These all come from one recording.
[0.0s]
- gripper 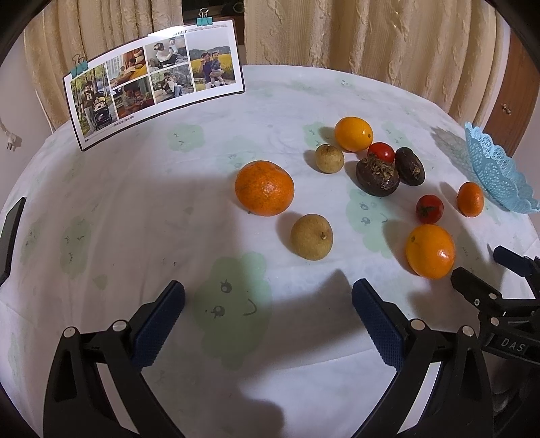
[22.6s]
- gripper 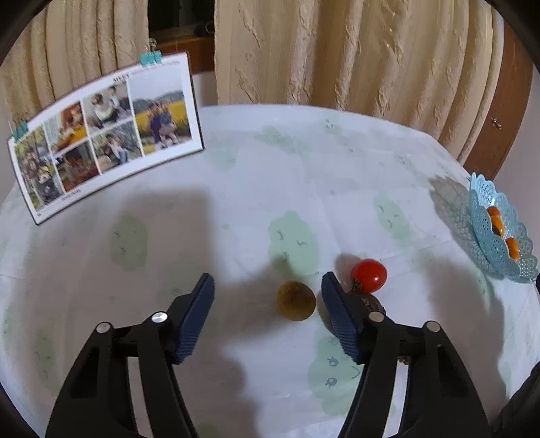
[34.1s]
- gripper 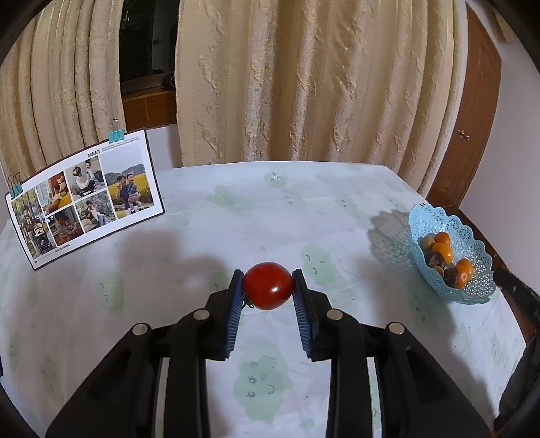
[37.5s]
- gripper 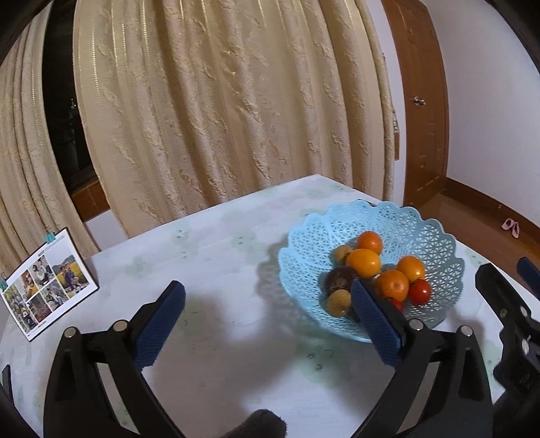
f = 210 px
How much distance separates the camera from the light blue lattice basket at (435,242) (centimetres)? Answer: around 20.1 cm
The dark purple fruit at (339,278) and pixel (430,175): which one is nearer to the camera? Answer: the dark purple fruit at (339,278)
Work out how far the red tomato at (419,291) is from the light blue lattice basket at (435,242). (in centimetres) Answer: around 8.4 cm
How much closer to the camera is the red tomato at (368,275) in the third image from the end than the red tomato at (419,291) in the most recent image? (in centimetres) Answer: 2.6 cm
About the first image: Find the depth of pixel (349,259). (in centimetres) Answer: around 13.0 cm
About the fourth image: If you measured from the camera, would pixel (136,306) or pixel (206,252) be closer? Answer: pixel (136,306)
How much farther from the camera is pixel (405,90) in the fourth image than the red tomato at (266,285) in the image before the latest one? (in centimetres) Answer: 83.3 cm
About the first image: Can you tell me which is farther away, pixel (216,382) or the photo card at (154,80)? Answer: the photo card at (154,80)
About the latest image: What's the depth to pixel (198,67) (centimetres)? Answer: around 51.7 cm
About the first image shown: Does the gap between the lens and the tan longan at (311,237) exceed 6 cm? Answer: yes
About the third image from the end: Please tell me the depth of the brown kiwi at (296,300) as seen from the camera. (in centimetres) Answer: around 12.5 cm
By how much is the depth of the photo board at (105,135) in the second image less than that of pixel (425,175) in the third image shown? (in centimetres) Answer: 65.7 cm
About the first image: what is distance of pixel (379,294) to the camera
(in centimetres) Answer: around 11.5 cm
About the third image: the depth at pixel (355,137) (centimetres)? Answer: around 75.4 cm
